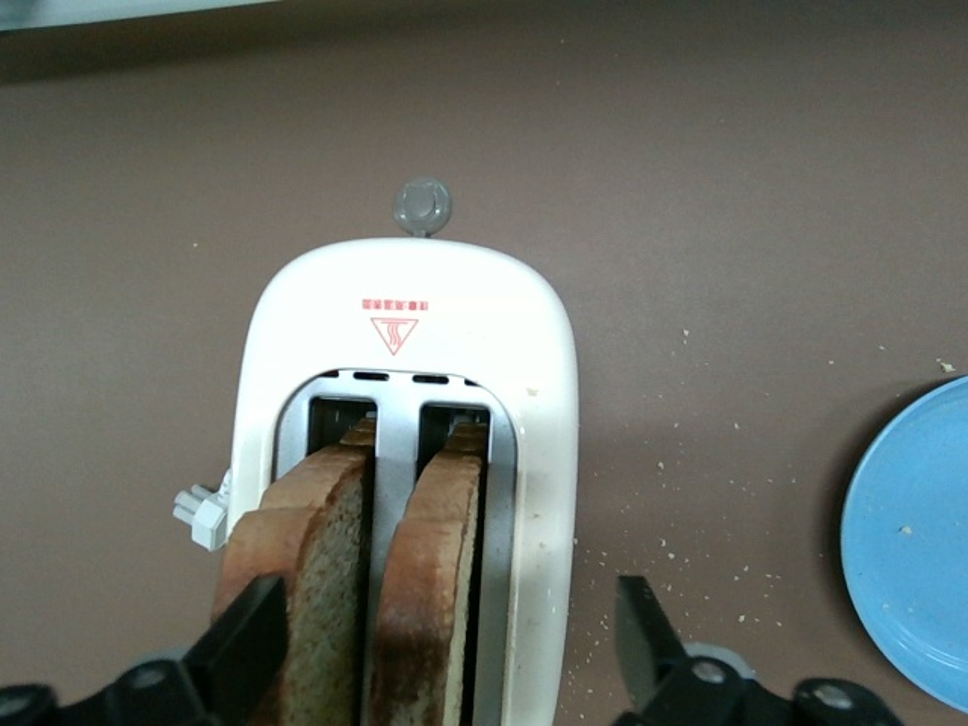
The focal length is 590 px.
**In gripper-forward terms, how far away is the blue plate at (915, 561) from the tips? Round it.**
Approx. 0.17 meters.

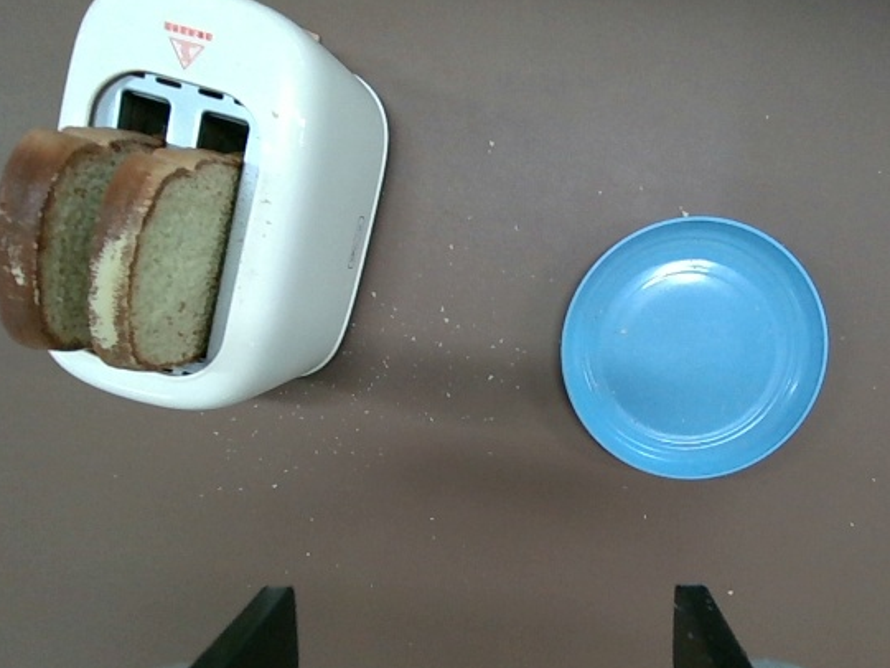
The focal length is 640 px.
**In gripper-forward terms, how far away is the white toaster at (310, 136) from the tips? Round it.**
Approx. 0.18 meters.

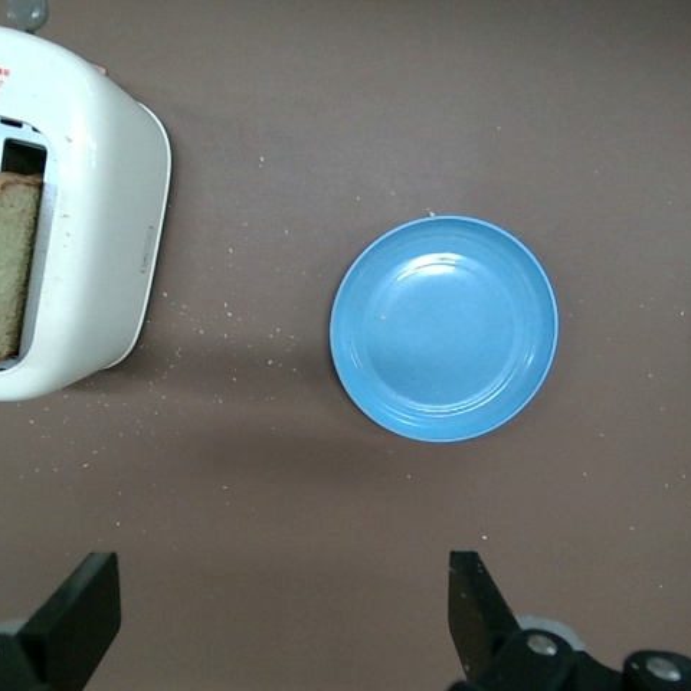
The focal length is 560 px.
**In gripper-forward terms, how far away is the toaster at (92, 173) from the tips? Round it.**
Approx. 0.18 meters.

